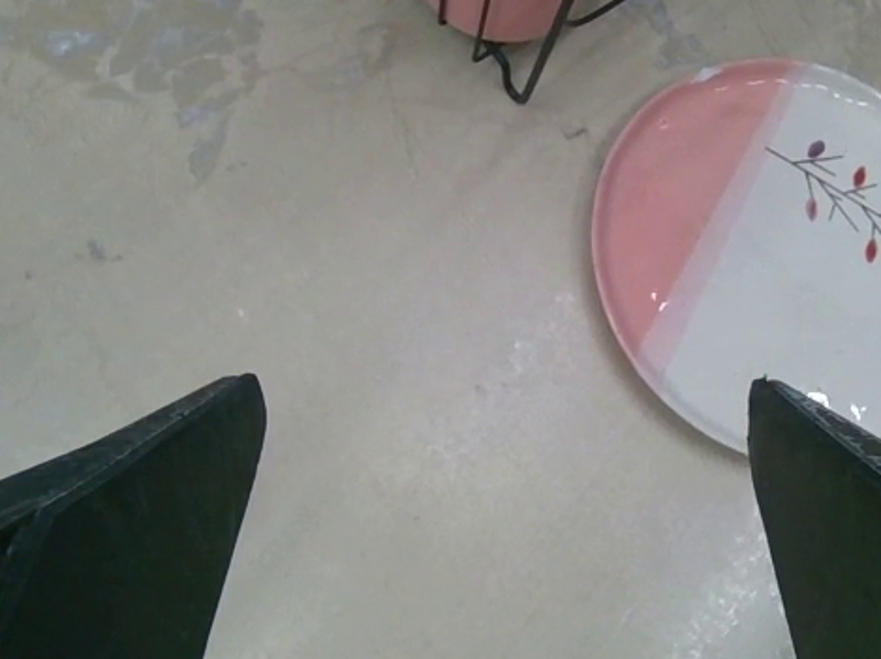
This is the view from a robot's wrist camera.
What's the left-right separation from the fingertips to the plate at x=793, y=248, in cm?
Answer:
right by 13.2
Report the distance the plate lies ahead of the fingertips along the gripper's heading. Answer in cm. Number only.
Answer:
19.3
